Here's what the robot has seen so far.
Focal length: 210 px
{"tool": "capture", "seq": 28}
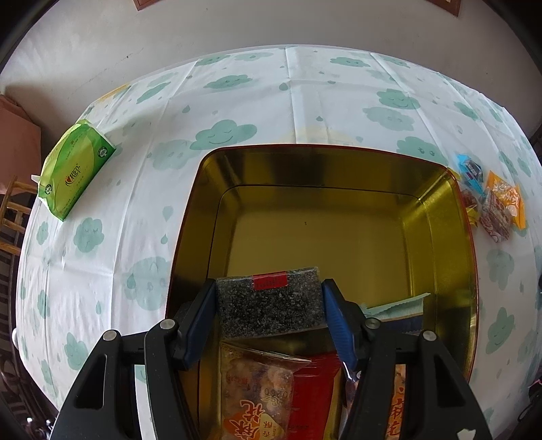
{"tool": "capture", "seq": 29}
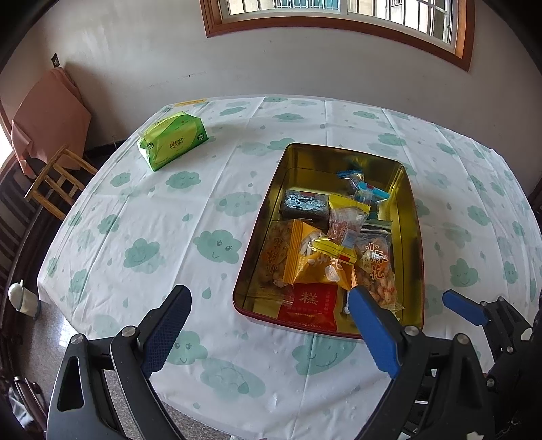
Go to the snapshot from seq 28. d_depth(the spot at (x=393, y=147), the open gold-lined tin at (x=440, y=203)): 5.2 centimetres.
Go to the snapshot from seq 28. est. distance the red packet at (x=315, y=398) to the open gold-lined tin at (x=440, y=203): 16.0 centimetres.
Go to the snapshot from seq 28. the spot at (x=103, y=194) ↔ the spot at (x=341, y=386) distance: 29.7 centimetres.
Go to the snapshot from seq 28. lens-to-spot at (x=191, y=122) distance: 20.9 centimetres.
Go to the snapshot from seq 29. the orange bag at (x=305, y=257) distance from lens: 19.2 centimetres.
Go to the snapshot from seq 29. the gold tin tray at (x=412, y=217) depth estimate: 20.6 centimetres.
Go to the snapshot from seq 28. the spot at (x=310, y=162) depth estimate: 12.7 centimetres.
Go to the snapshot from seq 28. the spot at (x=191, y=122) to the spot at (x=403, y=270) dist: 25.8 centimetres.
